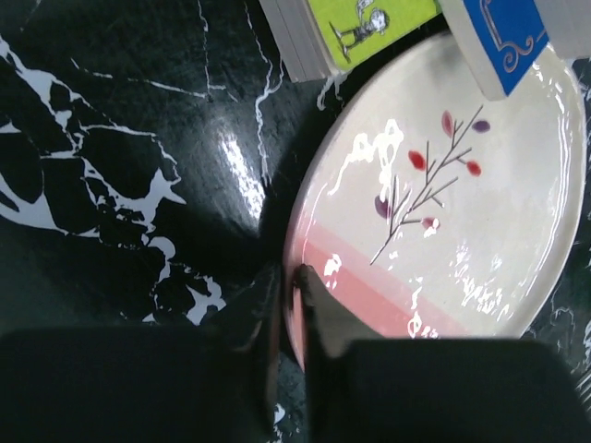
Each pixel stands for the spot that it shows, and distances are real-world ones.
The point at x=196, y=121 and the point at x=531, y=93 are 17.1 centimeters apart.
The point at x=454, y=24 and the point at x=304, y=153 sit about 6.8 centimeters from each other.
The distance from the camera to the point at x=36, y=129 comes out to 10.2 centimeters.
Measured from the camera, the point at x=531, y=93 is 18.4 centimeters away.
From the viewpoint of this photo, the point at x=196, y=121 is 12.1 centimeters away.
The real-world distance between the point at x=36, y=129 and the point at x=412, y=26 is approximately 11.9 centimeters.
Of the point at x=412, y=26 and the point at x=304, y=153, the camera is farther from the point at x=304, y=153.
